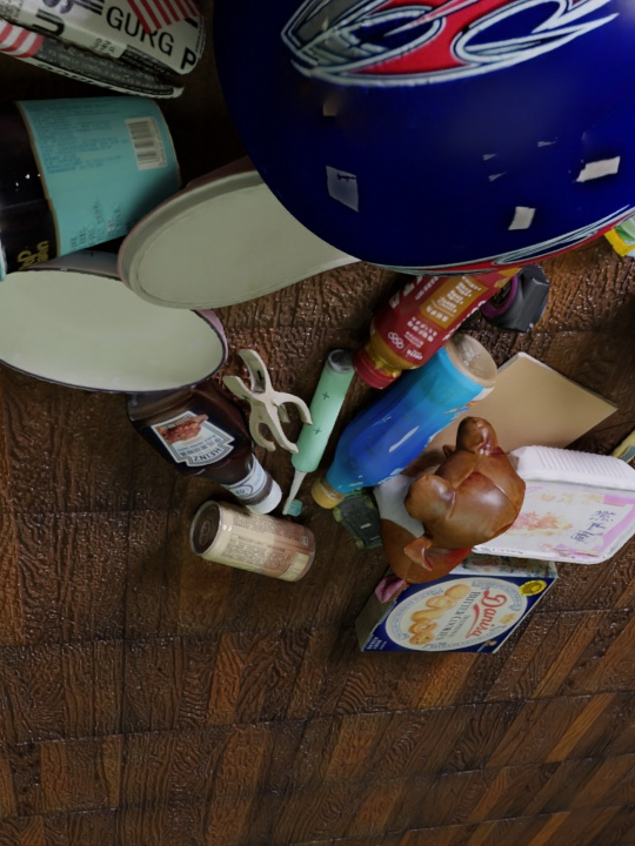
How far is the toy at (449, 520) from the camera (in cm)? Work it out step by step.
Opposite edges: (376, 594), (525, 483)
Physical size ≈ 17.5 cm
Size in the image = √((525 − 376)² + (594 − 483)²) = 186 px
Focal length ≈ 1080 px
Depth = focal length × physical size ÷ size in the image = 1080 × 17.5 ÷ 186 = 101.6 cm
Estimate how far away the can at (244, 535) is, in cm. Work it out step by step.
Opposite edges: (190, 524), (314, 559)
Physical size ≈ 12.6 cm
Size in the image = √((314 − 190)² + (559 − 524)²) = 129 px
Depth = focal length × physical size ÷ size in the image = 1080 × 12.6 ÷ 129 = 105.5 cm
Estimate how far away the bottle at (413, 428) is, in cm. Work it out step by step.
Opposite edges: (315, 500), (486, 350)
Physical size ≈ 20.3 cm
Size in the image = √((486 − 315)² + (500 − 350)²) = 227 px
Depth = focal length × physical size ÷ size in the image = 1080 × 20.3 ÷ 227 = 96.6 cm
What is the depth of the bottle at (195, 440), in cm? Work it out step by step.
Opposite edges: (140, 393), (270, 513)
Physical size ≈ 15.7 cm
Size in the image = √((270 − 140)² + (513 − 393)²) = 177 px
Depth = focal length × physical size ÷ size in the image = 1080 × 15.7 ÷ 177 = 95.8 cm
